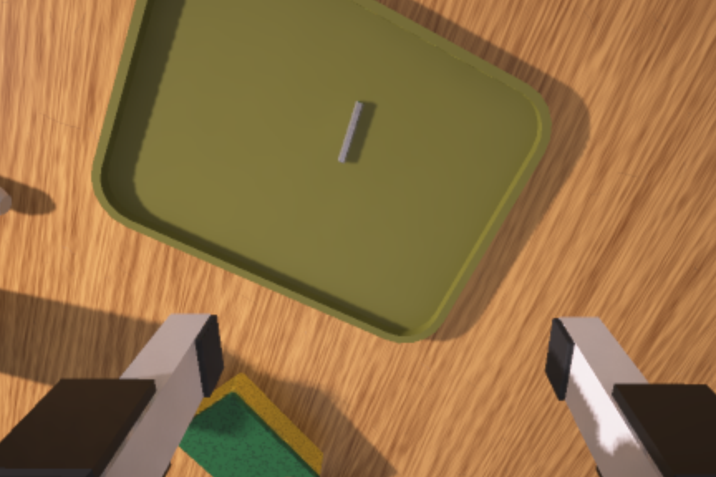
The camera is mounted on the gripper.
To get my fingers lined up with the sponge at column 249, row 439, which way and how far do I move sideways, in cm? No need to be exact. Probably 10 cm left.
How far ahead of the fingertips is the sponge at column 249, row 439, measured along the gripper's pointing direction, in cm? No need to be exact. That'd be 16 cm.
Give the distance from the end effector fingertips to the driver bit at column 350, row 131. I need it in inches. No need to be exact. 8 in.
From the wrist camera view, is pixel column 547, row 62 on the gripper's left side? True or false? false
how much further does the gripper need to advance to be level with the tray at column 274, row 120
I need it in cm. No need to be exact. The tray at column 274, row 120: 19 cm.
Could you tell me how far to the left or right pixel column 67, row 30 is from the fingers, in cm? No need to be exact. For pixel column 67, row 30: 18 cm left.
